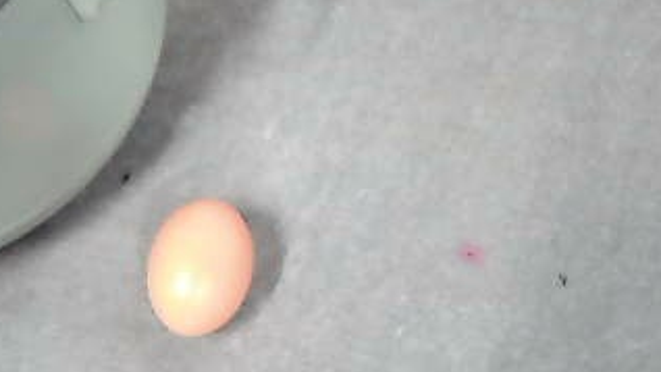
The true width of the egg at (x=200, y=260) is 4.2 cm.
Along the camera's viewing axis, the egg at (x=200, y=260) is 37.0 cm out.
